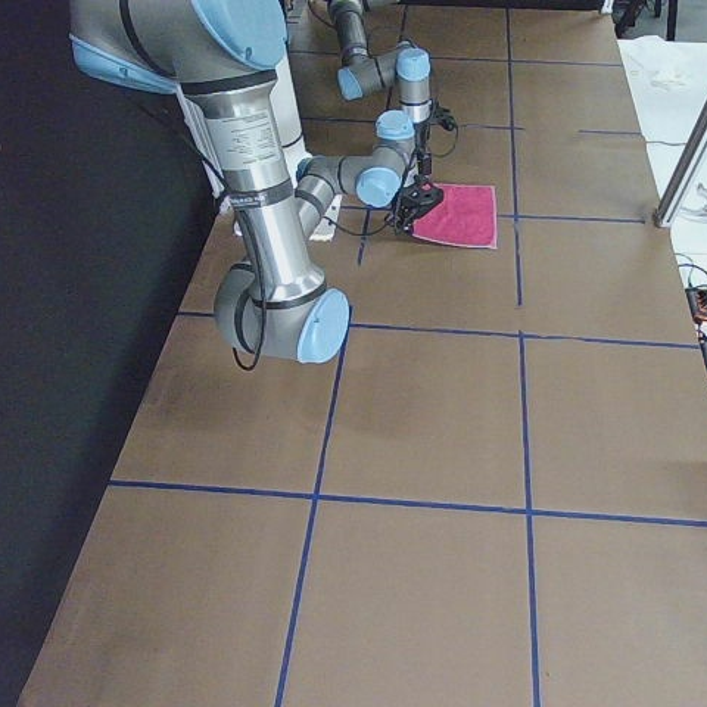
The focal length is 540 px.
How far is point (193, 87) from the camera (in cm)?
63.0
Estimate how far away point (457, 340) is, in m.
1.226
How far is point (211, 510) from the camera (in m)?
1.006
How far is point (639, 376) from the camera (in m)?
1.177
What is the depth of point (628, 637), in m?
0.888
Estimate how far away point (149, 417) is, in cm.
111.6
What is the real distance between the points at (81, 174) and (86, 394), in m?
0.423
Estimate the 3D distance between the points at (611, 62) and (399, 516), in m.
1.767
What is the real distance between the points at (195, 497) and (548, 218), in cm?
108.1
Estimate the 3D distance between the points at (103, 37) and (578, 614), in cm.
106.0
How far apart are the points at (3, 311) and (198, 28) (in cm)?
56.0
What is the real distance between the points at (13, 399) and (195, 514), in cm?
35.3
